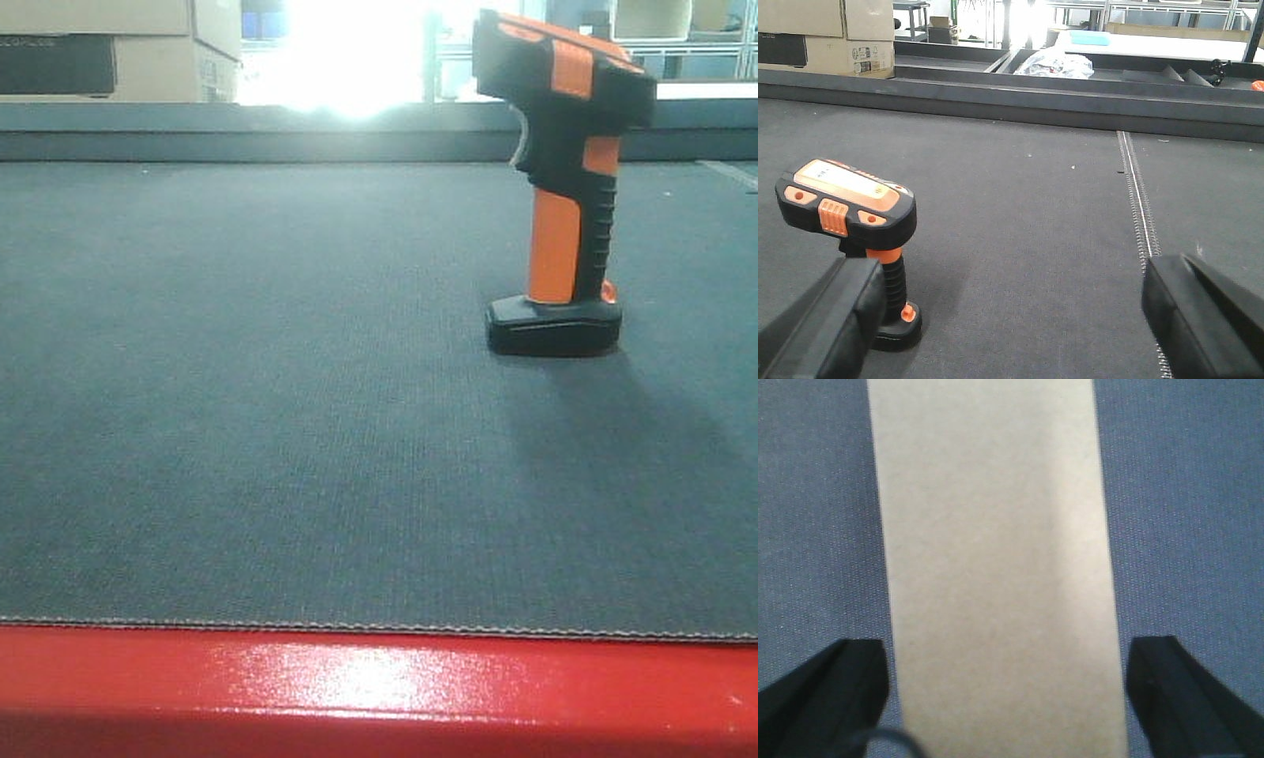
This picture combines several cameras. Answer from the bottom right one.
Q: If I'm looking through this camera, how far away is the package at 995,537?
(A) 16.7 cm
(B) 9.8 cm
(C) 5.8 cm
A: B
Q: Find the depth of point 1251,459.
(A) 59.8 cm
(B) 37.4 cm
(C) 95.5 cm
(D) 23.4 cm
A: D
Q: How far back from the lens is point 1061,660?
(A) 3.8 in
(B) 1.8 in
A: A
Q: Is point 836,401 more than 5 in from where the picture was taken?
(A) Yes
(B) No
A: A
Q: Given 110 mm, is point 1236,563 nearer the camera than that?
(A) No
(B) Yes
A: A
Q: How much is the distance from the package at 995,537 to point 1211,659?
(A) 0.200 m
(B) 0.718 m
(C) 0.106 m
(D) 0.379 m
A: A
